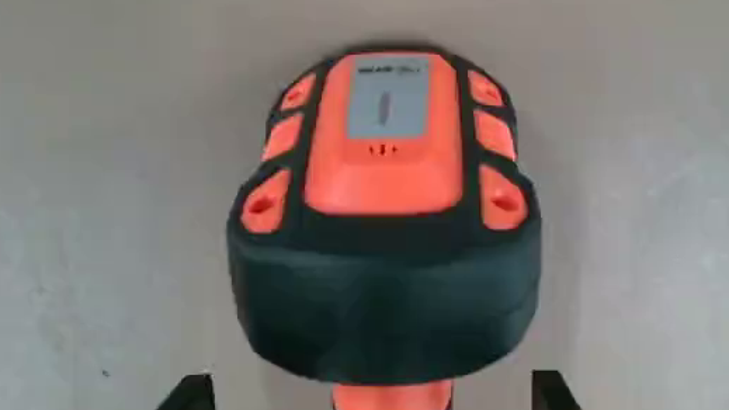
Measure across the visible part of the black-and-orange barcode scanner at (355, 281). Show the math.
True size ≈ 6.4 cm
Edges: (231, 281), (540, 281)
Size in pixels = 540 - 231 = 309 px
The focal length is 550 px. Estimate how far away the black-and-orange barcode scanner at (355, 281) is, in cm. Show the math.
Distance = focal length · true size / size in pixels = 550 · 6.4 / 309 = 11.4 cm
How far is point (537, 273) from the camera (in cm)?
11.4
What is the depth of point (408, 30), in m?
0.174
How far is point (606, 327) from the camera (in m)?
0.195
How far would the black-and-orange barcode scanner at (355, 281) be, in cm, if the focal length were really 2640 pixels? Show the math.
Distance = focal length · true size / size in pixels = 2640 · 6.4 / 309 = 54.7 cm
